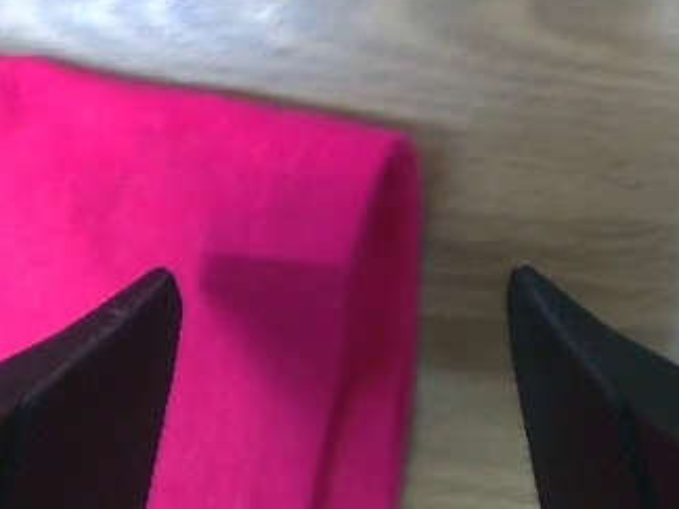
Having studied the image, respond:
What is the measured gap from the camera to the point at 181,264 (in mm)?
165

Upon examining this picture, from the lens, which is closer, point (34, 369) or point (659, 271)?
point (34, 369)

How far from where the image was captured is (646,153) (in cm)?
13.9

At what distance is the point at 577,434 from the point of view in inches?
4.08

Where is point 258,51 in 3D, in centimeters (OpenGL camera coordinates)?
(-1.5, 3.8, -15.1)

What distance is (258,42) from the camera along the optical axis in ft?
0.49

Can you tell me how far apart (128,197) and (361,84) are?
0.05m

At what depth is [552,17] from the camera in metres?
0.14

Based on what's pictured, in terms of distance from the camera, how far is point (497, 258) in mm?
152

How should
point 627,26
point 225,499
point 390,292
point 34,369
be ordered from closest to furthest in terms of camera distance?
point 34,369, point 627,26, point 390,292, point 225,499

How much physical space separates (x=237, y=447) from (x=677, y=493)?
4.64 inches

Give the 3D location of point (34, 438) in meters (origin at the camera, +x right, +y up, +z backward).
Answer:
(-0.032, -0.019, -0.090)

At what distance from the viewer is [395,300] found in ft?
0.51

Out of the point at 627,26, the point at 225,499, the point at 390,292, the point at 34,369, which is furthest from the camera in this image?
the point at 225,499

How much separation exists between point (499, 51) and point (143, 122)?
6.8 cm

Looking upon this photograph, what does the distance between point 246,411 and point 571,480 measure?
0.260 feet

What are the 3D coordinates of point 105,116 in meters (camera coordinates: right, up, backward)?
(-0.045, 0.027, -0.158)

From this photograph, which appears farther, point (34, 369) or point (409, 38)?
point (409, 38)

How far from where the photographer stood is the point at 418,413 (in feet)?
0.55

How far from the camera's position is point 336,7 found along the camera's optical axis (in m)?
0.14

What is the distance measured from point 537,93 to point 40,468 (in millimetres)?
97

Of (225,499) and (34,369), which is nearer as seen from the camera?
(34,369)
